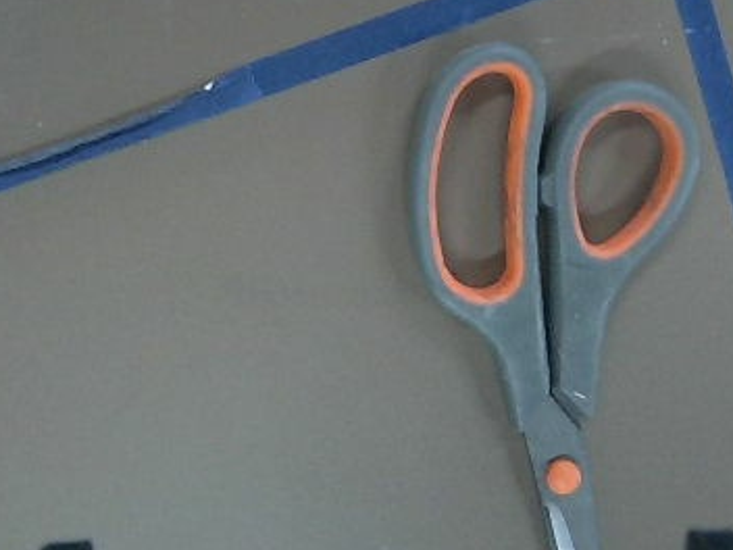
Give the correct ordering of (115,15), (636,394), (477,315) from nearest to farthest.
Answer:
(115,15), (477,315), (636,394)

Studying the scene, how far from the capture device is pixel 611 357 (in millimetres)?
279

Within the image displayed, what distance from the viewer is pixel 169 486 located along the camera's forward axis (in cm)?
26.6

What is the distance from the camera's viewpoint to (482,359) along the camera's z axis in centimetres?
27.3

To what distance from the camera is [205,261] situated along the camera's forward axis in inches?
10.06

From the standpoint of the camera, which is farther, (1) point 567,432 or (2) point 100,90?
(1) point 567,432

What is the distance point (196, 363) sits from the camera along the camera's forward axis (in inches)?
10.25

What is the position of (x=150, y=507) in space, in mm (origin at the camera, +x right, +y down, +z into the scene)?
(-59, 63, 266)

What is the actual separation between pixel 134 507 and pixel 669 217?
16.4 centimetres

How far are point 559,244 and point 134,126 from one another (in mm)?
116

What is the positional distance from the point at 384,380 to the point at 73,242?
0.092 meters

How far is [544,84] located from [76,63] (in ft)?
0.394

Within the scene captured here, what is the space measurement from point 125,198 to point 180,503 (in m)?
0.085

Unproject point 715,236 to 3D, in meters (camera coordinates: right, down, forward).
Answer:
(0.098, -0.011, 0.278)

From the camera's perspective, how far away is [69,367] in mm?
255

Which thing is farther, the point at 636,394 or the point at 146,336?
the point at 636,394

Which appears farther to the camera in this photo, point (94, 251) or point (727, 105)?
point (727, 105)

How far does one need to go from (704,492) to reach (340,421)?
110 millimetres

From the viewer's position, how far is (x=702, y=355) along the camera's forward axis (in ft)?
0.931

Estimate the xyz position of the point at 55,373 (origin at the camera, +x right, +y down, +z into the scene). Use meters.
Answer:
(-0.083, 0.026, 0.255)

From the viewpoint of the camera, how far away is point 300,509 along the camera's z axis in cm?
27.3

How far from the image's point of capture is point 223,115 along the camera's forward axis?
24.9 centimetres

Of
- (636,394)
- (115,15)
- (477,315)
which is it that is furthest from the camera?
(636,394)
